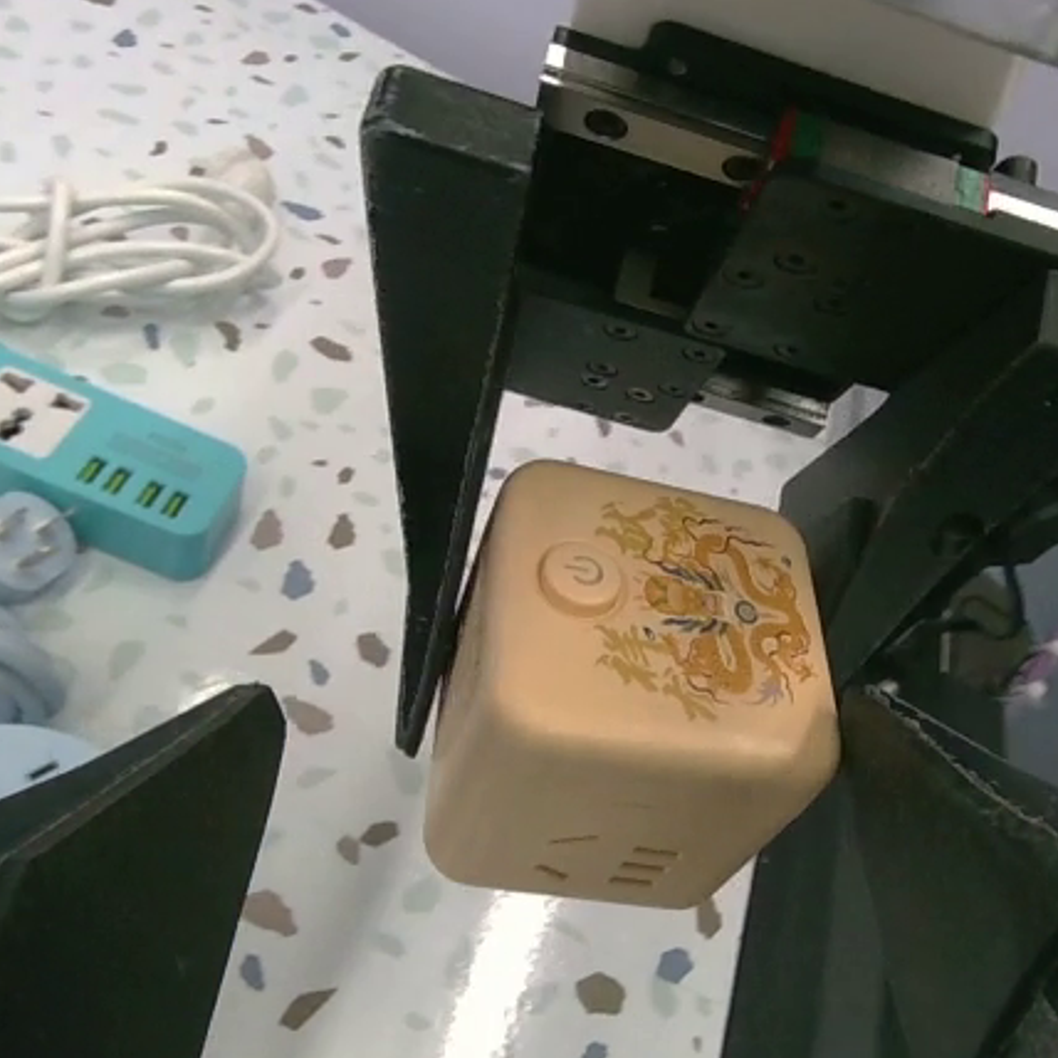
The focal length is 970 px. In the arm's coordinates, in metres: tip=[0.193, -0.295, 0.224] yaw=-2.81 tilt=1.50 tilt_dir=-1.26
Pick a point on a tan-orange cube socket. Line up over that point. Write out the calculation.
Tan-orange cube socket: pixel (634, 732)
Spot straight below the gripper: (555, 703)
Gap right in the picture: about 0.008 m
Gap up in the picture: about -0.009 m
Picture right, in the arm's axes = (cos(yaw), sin(yaw)) = (cos(-2.81), sin(-2.81)) = (-0.946, -0.326)
Picture up, in the arm's axes = (-sin(yaw), cos(yaw)) = (0.326, -0.946)
Move = gap right * picture right + gap up * picture up = 0.008 * (-0.946, -0.326) + (-0.009) * (0.326, -0.946) = (-0.011, 0.006) m
Target = tip + move = (0.193, -0.295) + (-0.011, 0.006) = (0.182, -0.289) m
Length of the move = sqrt((-0.011)^2 + 0.006^2) = 0.013 m
Lined up before the move (within 0.02 m)? 0.013 < 0.02, so yes
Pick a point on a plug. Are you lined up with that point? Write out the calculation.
Plug: pixel (13, 542)
Spot straight below the gripper: (555, 703)
Gap right in the picture: about -0.141 m
Gap up in the picture: about 0.129 m
Picture right, in the arm's axes = (cos(yaw), sin(yaw)) = (cos(-2.81), sin(-2.81)) = (-0.946, -0.326)
Picture up, in the arm's axes = (-sin(yaw), cos(yaw)) = (0.326, -0.946)
Move = gap right * picture right + gap up * picture up = -0.141 * (-0.946, -0.326) + 0.129 * (0.326, -0.946) = (0.175, -0.076) m
Target = tip + move = (0.193, -0.295) + (0.175, -0.076) = (0.368, -0.371) m
Length of the move = sqrt(0.175^2 + (-0.076)^2) = 0.191 m
Lined up (within 0.02 m)? 0.191 >= 0.02, so no
